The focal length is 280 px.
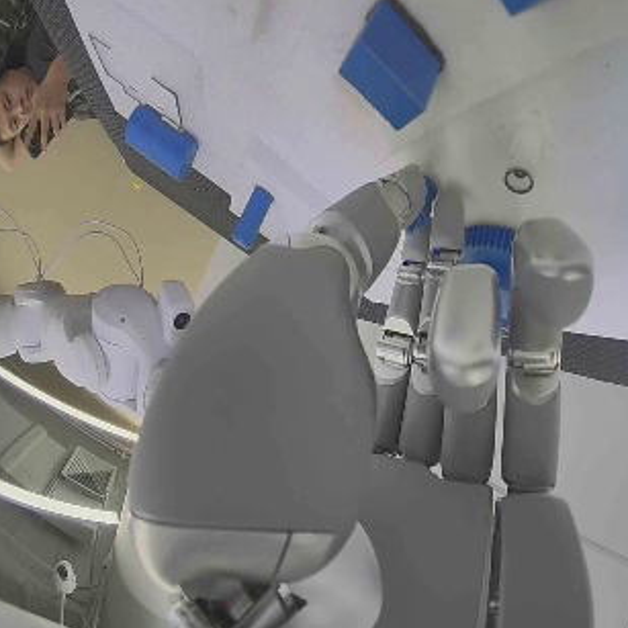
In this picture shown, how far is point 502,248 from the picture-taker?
10.3 centimetres

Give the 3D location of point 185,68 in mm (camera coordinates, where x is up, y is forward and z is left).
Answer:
(100, 115, 70)

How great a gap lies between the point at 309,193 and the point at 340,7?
0.377ft

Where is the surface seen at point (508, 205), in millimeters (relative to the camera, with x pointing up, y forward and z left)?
(35, 92, -78)

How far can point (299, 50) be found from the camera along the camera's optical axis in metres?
0.081

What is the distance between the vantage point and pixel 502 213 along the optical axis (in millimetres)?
97

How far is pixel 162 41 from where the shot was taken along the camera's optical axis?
0.107 m

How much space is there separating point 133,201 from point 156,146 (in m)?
2.265

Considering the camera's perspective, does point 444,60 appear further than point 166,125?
No

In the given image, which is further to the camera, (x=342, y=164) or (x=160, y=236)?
(x=160, y=236)

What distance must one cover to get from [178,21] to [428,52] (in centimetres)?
11.4

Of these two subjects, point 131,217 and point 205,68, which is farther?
point 131,217

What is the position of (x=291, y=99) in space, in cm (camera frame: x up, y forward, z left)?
(7.6, 10.9, 1.2)

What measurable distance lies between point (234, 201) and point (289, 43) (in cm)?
20.0

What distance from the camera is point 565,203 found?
0.071 m

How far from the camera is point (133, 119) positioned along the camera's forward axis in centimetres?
18.2

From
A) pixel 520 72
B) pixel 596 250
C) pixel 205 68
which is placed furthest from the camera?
pixel 205 68

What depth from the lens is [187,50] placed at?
0.111 metres

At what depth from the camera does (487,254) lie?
4.30 inches

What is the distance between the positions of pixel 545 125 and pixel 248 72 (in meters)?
0.119

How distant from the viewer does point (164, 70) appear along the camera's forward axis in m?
0.113

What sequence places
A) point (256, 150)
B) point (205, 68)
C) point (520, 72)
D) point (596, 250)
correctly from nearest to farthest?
point (520, 72) → point (596, 250) → point (205, 68) → point (256, 150)

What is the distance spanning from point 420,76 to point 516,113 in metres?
0.034
